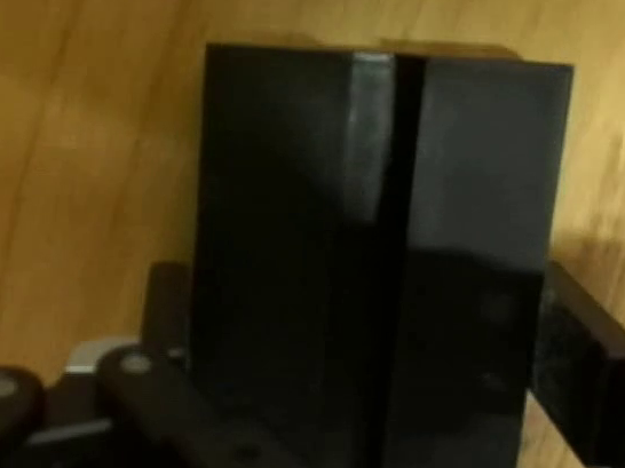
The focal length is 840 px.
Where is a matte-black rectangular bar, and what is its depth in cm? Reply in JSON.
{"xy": [495, 101], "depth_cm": 14.9}
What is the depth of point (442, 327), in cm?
15.6
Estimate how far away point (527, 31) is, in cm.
16.3
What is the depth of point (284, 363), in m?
0.158
